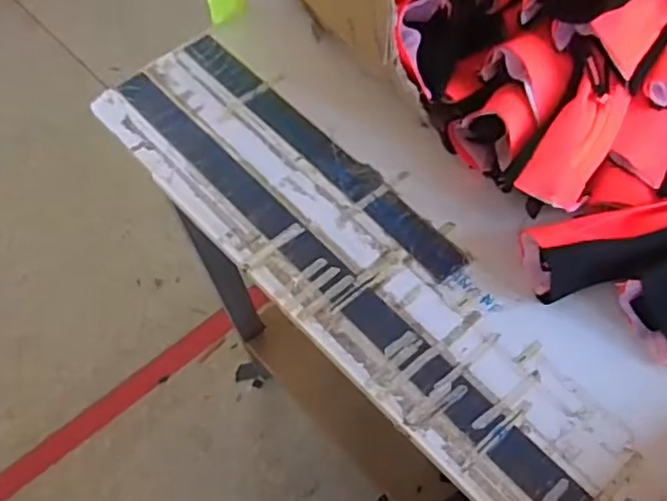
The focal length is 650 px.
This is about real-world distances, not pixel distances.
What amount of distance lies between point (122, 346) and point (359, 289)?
38.49 inches

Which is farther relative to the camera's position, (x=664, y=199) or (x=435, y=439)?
(x=664, y=199)

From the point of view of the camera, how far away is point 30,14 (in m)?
2.12

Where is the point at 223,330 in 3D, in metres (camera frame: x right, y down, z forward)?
(-0.231, 0.183, 1.448)

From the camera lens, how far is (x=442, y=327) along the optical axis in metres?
0.61

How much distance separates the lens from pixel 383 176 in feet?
2.38

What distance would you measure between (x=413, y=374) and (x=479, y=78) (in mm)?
289

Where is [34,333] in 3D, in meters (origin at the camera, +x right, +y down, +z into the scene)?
(-0.646, 0.197, 1.521)

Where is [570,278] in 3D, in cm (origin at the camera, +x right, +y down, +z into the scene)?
(21.7, 2.6, 56.9)

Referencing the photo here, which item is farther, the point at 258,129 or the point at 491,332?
the point at 258,129

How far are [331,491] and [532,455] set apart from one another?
80.4 centimetres

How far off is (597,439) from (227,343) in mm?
1007

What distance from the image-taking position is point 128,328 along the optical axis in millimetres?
1494

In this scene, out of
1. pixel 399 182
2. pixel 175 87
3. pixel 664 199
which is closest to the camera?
pixel 664 199

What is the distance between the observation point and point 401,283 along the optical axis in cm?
64.4

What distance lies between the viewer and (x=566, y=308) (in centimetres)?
59.6

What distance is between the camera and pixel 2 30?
210.6 centimetres

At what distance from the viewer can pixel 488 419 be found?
1.806ft

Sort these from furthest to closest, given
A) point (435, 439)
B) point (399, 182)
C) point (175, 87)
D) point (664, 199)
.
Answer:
point (175, 87) → point (399, 182) → point (664, 199) → point (435, 439)

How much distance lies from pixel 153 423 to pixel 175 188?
77.9 cm

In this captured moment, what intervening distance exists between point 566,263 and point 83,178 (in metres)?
1.41

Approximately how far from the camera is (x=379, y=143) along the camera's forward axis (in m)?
0.75

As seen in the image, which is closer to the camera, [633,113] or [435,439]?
[435,439]
